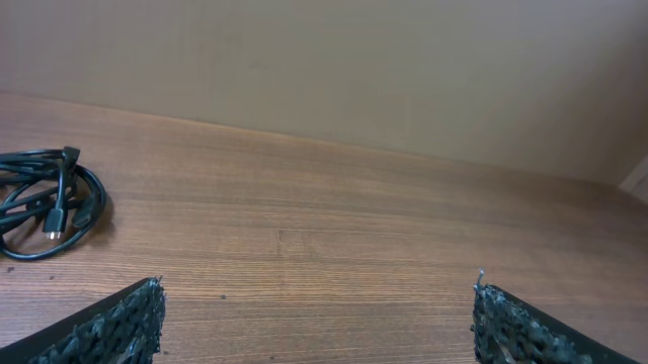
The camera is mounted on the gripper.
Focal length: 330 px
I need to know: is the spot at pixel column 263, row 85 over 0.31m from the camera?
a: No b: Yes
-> b: Yes
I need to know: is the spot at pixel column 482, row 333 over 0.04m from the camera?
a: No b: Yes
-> b: Yes
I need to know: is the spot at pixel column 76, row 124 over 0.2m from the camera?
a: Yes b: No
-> a: Yes
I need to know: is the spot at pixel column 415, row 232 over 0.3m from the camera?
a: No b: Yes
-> b: Yes
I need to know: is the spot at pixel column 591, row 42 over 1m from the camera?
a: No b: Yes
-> a: No
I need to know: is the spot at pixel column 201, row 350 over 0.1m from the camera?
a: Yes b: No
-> a: Yes
